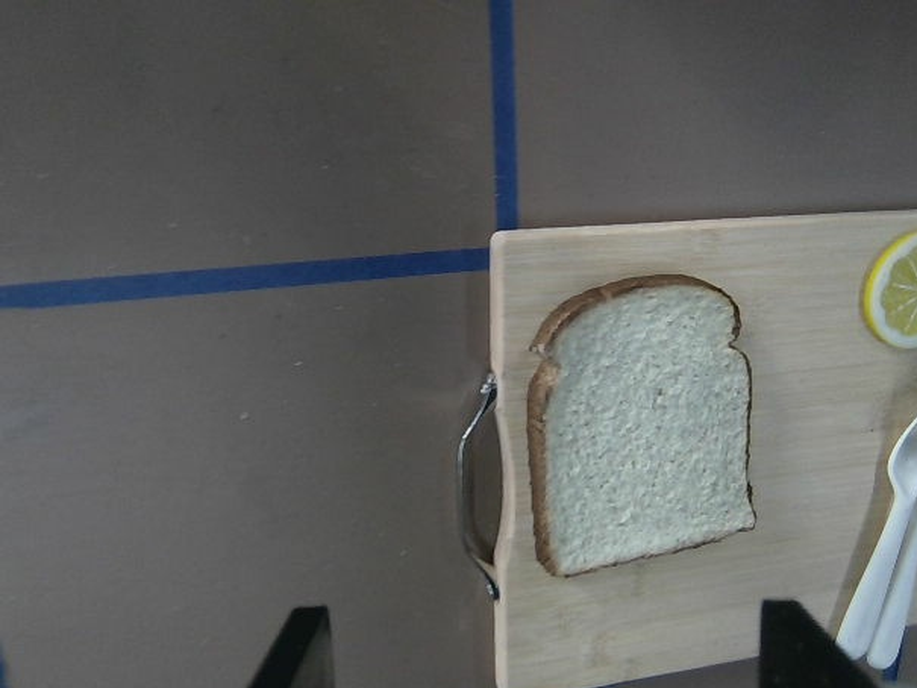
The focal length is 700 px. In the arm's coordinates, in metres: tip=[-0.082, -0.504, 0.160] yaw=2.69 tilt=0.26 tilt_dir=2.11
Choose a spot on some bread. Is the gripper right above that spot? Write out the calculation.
Bread: pixel (641, 382)
Spot straight below the gripper: (435, 408)
Offset right in the image: about 0.089 m
Offset up in the image: about 0.013 m
Image right, in the arm's axes = (cos(yaw), sin(yaw)) = (cos(2.69), sin(2.69)) = (-0.900, 0.436)
Image up, in the arm's axes = (-sin(yaw), cos(yaw)) = (-0.436, -0.900)
Move = offset right * image right + offset up * image up = 0.089 * (-0.900, 0.436) + 0.013 * (-0.436, -0.900) = (-0.086, 0.027) m
Target = tip + move = (-0.082, -0.504) + (-0.086, 0.027) = (-0.168, -0.477) m
Length of the move = sqrt((-0.086)^2 + 0.027^2) = 0.090 m
Lined up (within 0.02 m)? 0.090 >= 0.02, so no
